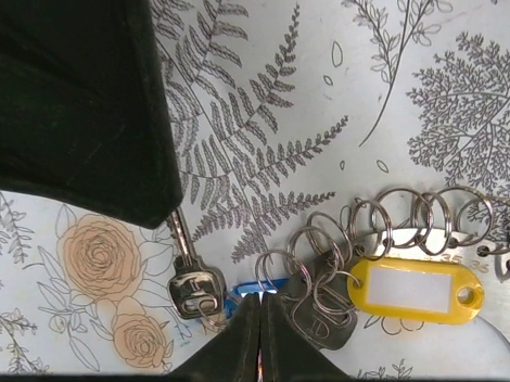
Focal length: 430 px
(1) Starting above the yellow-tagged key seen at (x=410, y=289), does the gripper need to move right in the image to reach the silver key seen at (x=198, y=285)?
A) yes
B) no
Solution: B)
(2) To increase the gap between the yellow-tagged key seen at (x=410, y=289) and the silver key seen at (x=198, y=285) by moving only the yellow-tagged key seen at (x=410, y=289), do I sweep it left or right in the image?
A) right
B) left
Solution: A)
